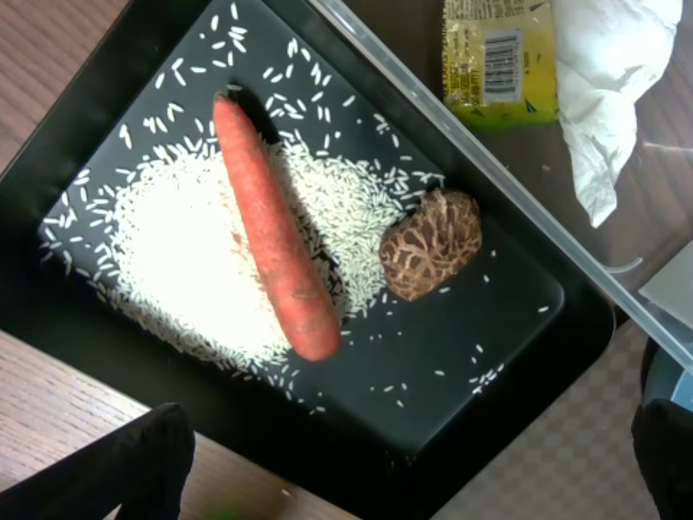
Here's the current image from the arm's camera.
Relative to the jaws and in their own frame, the black tray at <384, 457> is 1.9 centimetres left, 18.0 centimetres down and 14.9 centimetres forward.
Relative to the camera, the carrot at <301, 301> sits at a depth of 22.9 centimetres.
In this image, the carrot sits on the gripper's left.
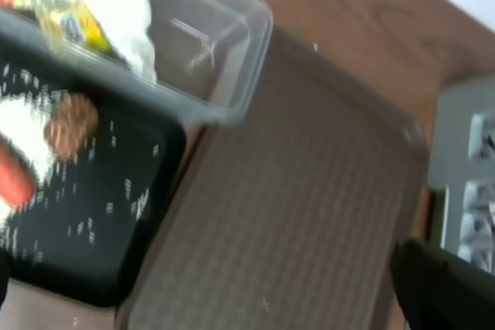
Relative to the jaws and in their own frame, the black tray at <81, 268> is 11.2 centimetres left, 22.6 centimetres down and 21.1 centimetres forward.
Relative to the camera, the carrot at <3, 171> sits at a depth of 35.1 centimetres.
In this image, the carrot at <3, 171> sits on the gripper's left.
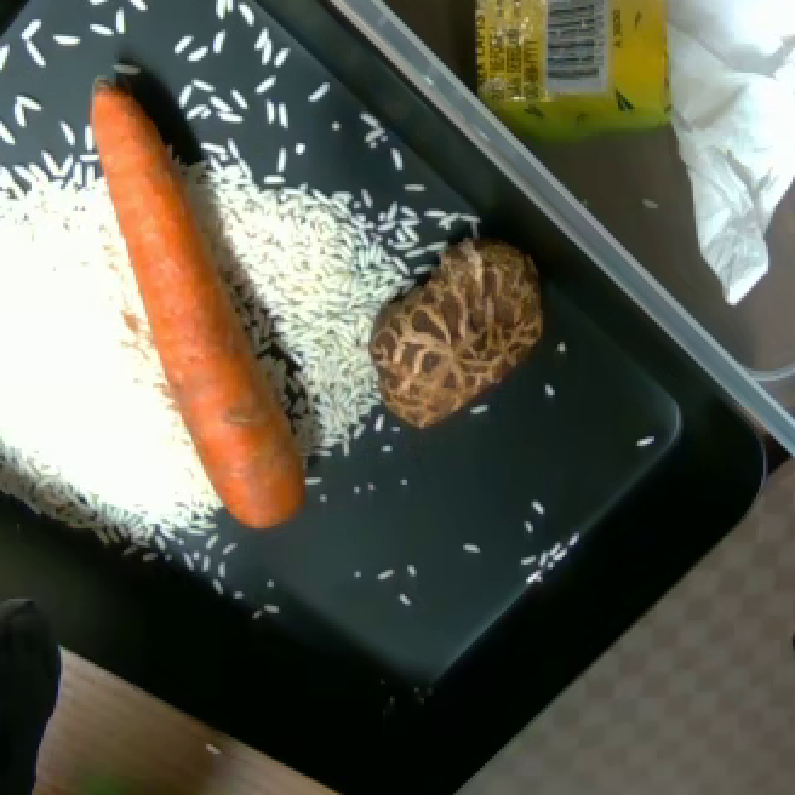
Relative to the jaws and in their own frame, the black tray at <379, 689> is 1.9 centimetres left, 18.0 centimetres down and 15.0 centimetres forward.
Relative to the camera, the rice at <49, 410> sits at a depth of 24.7 centimetres.
In this image, the rice at <49, 410> sits on the gripper's left.
